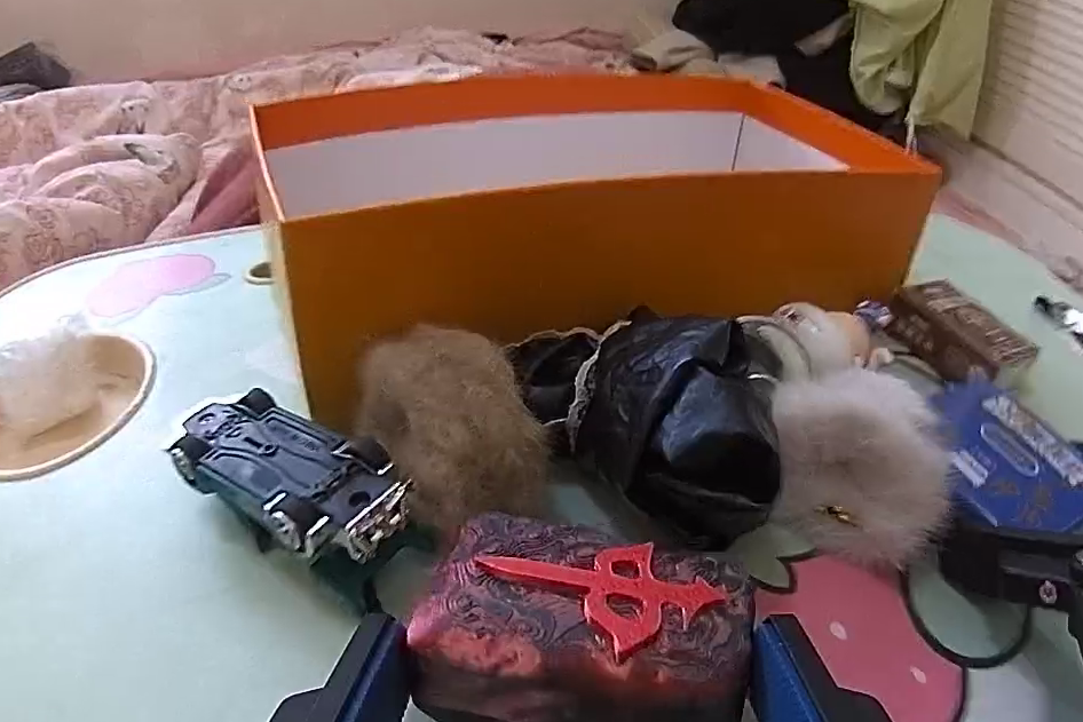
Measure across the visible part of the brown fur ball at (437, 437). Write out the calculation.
True size ≈ 3.1 cm
Edge pixels: (394, 460), (518, 397)
Apparent size = √((518 − 394)² + (460 − 397)²) = 139 px
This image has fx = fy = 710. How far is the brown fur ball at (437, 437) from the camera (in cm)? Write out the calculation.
Distance = focal length × true size / apparent size = 710 × 3.1 / 139 = 15.8 cm
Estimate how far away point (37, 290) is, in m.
0.248
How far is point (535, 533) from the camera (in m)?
0.123
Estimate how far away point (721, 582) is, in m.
0.118
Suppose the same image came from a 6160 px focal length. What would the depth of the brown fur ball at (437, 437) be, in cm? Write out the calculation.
Distance = focal length × true size / apparent size = 6160 × 3.1 / 139 = 137.4 cm
